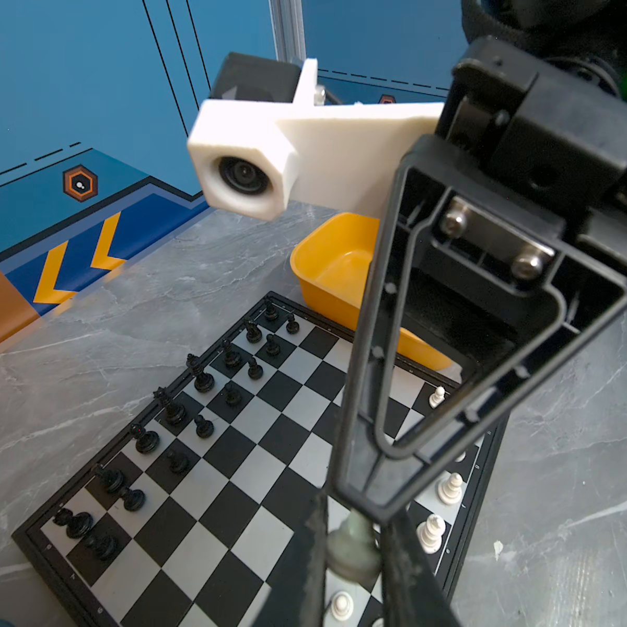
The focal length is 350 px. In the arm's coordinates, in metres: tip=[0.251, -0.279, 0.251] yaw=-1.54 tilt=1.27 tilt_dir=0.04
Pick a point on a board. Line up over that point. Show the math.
Board: pixel (195, 567)
Where the gripper would land: (351, 510)
Offset right in the image ≈ -0.123 m
Offset up in the image ≈ 0.034 m, after correcting for the viewing angle (in raw pixels, the point is below the landing spot)
Image right, in the arm's axes = (cos(yaw), sin(yaw)) = (cos(-1.54), sin(-1.54)) = (0.031, -1.000)
Image up, in the arm's axes = (-sin(yaw), cos(yaw)) = (1.000, 0.031)
Move = offset right × image right + offset up × image up = -0.123 × (0.031, -1.000) + 0.034 × (1.000, 0.031) = (0.030, 0.124) m
New position = tip + move = (0.251, -0.279) + (0.030, 0.124) = (0.281, -0.155) m
Distance to move = √(0.030² + 0.124²) = 0.128 m
Lined up already (within 0.02 m)? 0.128 ≥ 0.02, so no
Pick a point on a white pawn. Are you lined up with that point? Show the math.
White pawn: pixel (431, 527)
Where the gripper would land: (351, 510)
Offset right in the image ≈ 0.059 m
Offset up in the image ≈ 0.052 m, after correcting for the viewing angle (in raw pixels, the point is below the landing spot)
Image right, in the arm's axes = (cos(yaw), sin(yaw)) = (cos(-1.54), sin(-1.54)) = (0.031, -1.000)
Image up, in the arm's axes = (-sin(yaw), cos(yaw)) = (1.000, 0.031)
Move = offset right × image right + offset up × image up = 0.059 × (0.031, -1.000) + 0.052 × (1.000, 0.031) = (0.054, -0.057) m
New position = tip + move = (0.251, -0.279) + (0.054, -0.057) = (0.305, -0.336) m
Distance to move = √(0.054² + (-0.057)²) = 0.079 m
Lined up (within 0.02 m)? 0.079 ≥ 0.02, so no
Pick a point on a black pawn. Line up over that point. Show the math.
Black pawn: pixel (146, 438)
Where the gripper would land: (351, 510)
Offset right in the image ≈ -0.194 m
Offset up in the image ≈ 0.127 m
Image right, in the arm's axes = (cos(yaw), sin(yaw)) = (cos(-1.54), sin(-1.54)) = (0.031, -1.000)
Image up, in the arm's axes = (-sin(yaw), cos(yaw)) = (1.000, 0.031)
Move = offset right × image right + offset up × image up = -0.194 × (0.031, -1.000) + 0.127 × (1.000, 0.031) = (0.121, 0.198) m
New position = tip + move = (0.251, -0.279) + (0.121, 0.198) = (0.372, -0.081) m
Distance to move = √(0.121² + 0.198²) = 0.232 m
Lined up already (within 0.02 m)? 0.232 ≥ 0.02, so no
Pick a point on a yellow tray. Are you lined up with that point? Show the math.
Yellow tray: pixel (331, 257)
Where the gripper would land: (351, 510)
Offset right in the image ≈ -0.033 m
Offset up in the image ≈ 0.390 m
Image right, in the arm's axes = (cos(yaw), sin(yaw)) = (cos(-1.54), sin(-1.54)) = (0.031, -1.000)
Image up, in the arm's axes = (-sin(yaw), cos(yaw)) = (1.000, 0.031)
Move = offset right × image right + offset up × image up = -0.033 × (0.031, -1.000) + 0.390 × (1.000, 0.031) = (0.389, 0.045) m
New position = tip + move = (0.251, -0.279) + (0.389, 0.045) = (0.640, -0.234) m
Distance to move = √(0.389² + 0.045²) = 0.392 m
Lined up (within 0.02 m)? 0.392 ≥ 0.02, so no
